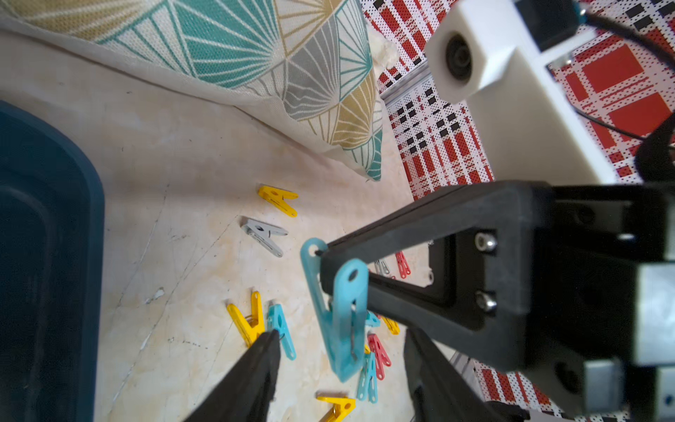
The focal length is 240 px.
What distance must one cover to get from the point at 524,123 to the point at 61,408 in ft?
0.82

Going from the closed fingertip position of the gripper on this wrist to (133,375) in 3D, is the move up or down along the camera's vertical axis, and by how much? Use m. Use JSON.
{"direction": "down", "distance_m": 0.057}

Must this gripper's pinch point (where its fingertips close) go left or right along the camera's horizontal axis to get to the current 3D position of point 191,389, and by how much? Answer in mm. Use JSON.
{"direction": "left", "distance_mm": 116}

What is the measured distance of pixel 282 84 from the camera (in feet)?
0.70

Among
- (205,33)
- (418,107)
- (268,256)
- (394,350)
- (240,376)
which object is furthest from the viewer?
(418,107)

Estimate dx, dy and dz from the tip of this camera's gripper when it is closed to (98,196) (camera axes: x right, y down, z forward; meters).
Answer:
(-0.132, -0.057, 0.033)

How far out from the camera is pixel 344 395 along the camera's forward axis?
292mm

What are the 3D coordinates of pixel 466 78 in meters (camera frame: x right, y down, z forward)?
(0.053, -0.052, 0.101)

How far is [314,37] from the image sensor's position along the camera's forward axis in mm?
209

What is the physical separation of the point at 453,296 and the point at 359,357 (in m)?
0.05

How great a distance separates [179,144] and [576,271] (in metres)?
0.30

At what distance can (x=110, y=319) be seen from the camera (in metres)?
0.16

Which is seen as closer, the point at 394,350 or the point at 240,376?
the point at 240,376

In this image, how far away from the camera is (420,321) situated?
0.09 metres

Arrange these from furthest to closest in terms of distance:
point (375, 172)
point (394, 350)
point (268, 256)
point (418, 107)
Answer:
point (418, 107) → point (394, 350) → point (375, 172) → point (268, 256)

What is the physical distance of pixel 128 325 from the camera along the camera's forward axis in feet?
0.55

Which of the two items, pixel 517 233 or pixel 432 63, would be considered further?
pixel 432 63

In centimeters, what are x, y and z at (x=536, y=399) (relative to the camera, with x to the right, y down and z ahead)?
(46.0, 42.0, 55.6)

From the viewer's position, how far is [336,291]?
89mm

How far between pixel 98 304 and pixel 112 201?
0.10 metres

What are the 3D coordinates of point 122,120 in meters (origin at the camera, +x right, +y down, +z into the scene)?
(-0.190, -0.072, 0.205)

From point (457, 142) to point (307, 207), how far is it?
1.809 ft

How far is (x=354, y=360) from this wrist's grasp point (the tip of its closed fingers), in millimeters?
10

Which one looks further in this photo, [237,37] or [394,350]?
[394,350]

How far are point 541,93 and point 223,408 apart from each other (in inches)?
5.42

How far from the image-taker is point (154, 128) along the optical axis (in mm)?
223

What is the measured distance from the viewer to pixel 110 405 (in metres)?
0.15
